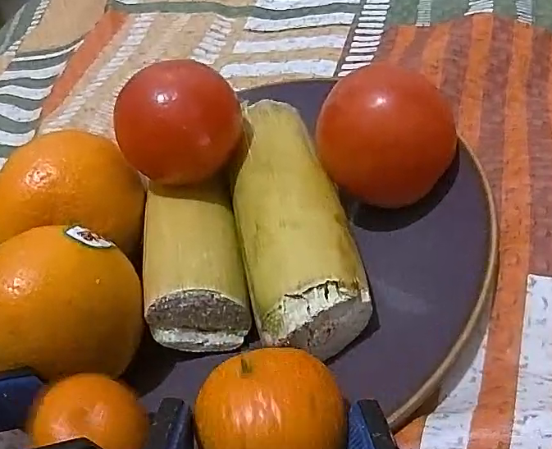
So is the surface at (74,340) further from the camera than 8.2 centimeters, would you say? Yes.
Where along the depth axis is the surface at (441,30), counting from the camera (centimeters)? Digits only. 26.0
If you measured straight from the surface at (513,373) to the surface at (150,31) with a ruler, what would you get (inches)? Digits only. 12.4
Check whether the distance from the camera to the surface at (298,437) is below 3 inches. No.
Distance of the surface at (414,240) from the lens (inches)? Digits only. 6.7
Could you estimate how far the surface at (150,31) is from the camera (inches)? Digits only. 13.2
